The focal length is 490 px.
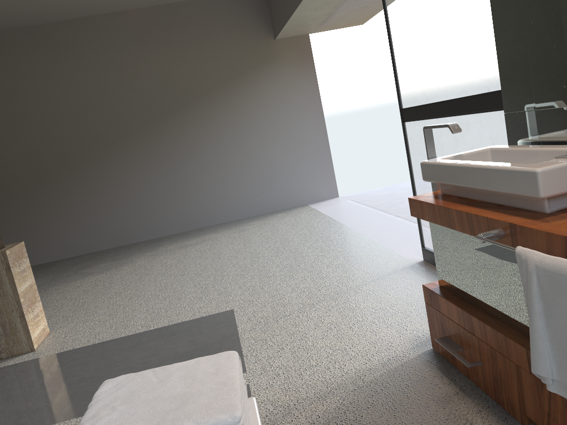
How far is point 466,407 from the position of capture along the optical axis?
1.77m

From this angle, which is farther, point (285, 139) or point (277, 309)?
point (285, 139)

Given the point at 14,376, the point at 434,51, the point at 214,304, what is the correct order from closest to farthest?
1. the point at 14,376
2. the point at 214,304
3. the point at 434,51

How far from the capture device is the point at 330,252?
4.22 metres

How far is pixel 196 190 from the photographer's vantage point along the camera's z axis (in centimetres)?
678

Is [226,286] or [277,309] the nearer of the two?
[277,309]

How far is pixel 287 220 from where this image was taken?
6.11 m

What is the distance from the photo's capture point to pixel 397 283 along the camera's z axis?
315cm

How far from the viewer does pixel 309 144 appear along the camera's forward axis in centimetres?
696

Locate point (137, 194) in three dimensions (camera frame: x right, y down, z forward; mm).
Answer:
(-1983, -177, 6649)

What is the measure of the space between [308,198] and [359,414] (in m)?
5.28

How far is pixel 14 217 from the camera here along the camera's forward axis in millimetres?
6424

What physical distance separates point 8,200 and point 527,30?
21.1 feet

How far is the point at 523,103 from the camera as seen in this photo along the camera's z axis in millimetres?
1970

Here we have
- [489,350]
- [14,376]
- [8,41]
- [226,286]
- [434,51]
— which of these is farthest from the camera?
[8,41]

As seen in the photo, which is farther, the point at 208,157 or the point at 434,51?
the point at 208,157

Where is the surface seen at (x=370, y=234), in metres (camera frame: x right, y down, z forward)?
(0.81, 0.25, 4.55)

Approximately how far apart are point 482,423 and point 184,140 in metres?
5.64

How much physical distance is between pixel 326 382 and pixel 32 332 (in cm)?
218

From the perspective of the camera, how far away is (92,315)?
3.78 m

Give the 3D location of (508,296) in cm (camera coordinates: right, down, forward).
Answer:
(74, 29, 162)

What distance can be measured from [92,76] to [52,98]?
0.57m

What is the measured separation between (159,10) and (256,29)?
129 centimetres
